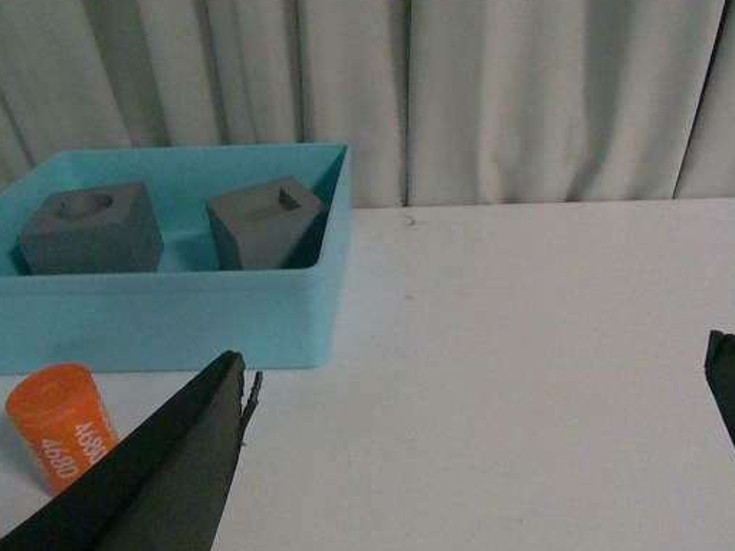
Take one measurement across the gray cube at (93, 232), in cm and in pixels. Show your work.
Real size ≈ 12.6 cm
Opposite edges: (19, 243), (157, 224)
Apparent size = √((157 − 19)² + (243 − 224)²) = 139 px
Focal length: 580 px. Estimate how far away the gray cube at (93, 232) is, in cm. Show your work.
Depth = focal length × real size / apparent size = 580 × 12.6 / 139 = 52.6 cm
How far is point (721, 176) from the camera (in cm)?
67.4
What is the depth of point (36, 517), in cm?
6.3
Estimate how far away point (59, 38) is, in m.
0.571
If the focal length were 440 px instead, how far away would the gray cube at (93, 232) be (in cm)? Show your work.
Depth = focal length × real size / apparent size = 440 × 12.6 / 139 = 39.9 cm
